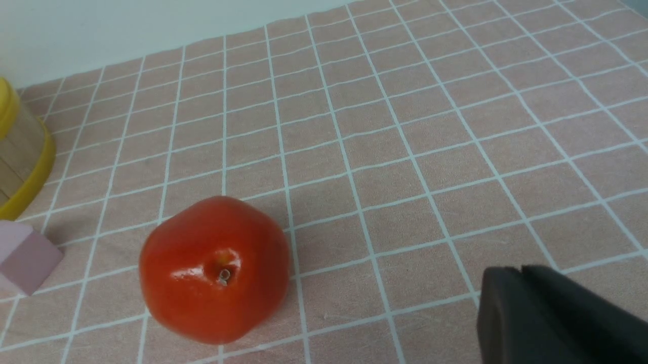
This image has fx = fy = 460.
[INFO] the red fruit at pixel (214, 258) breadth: 7.7 centimetres.
